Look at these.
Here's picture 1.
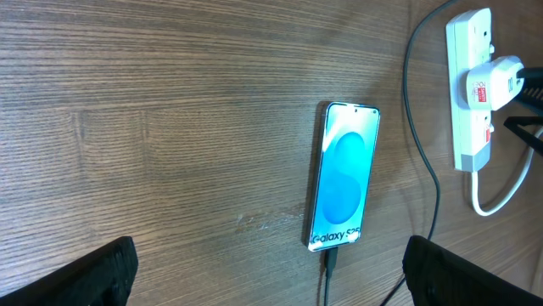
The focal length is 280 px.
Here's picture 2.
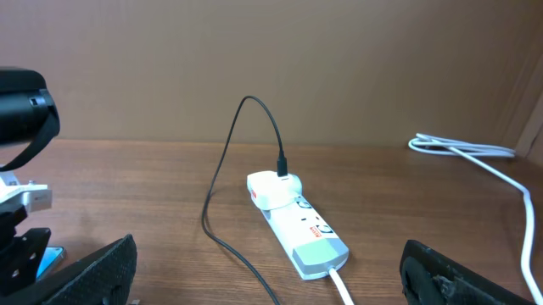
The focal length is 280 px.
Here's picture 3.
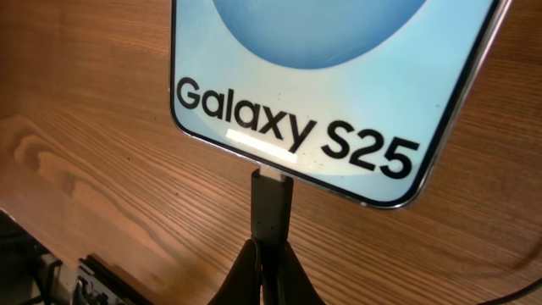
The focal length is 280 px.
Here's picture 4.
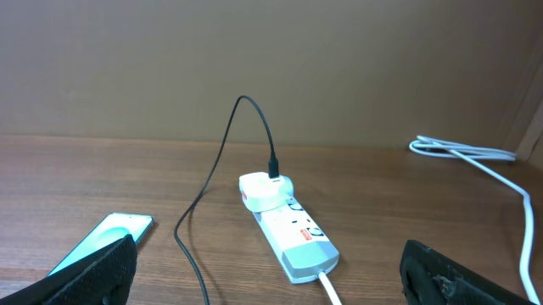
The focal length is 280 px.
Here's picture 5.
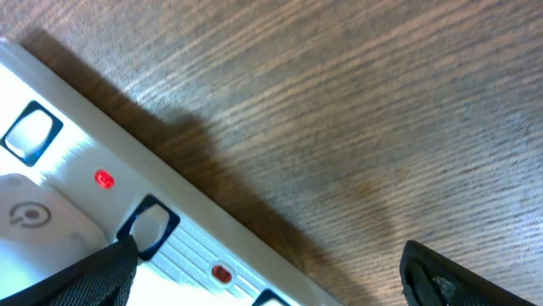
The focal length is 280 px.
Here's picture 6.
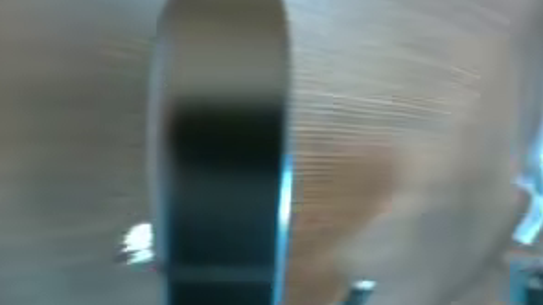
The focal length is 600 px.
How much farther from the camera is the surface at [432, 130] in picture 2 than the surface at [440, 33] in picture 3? 0.595 metres
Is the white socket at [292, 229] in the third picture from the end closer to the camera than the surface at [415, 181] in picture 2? yep
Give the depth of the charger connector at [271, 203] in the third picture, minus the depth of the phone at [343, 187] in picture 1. -0.193 metres
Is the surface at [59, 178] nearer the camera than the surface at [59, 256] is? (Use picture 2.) nope
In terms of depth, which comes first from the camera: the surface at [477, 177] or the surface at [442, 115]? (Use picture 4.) the surface at [477, 177]
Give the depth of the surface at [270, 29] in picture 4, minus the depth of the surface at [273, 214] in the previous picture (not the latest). 0.438 metres
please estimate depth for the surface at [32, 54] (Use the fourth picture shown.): around 0.577 metres
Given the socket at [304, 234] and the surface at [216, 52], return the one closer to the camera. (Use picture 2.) the socket at [304, 234]
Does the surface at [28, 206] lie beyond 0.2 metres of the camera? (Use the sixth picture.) nope
